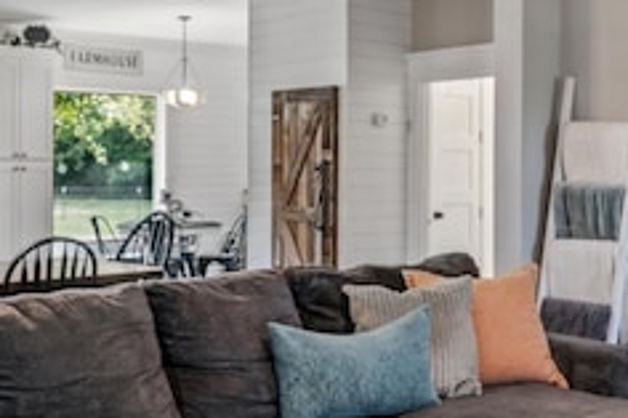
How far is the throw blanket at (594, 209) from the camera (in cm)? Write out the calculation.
Edges: (554, 212), (622, 212)
Physical span ≈ 34.9 cm
Apparent span = 622 - 554 = 68 px
Focal length ≈ 990 px
Depth = focal length · physical span / apparent span = 990 · 34.9 / 68 = 508.1 cm
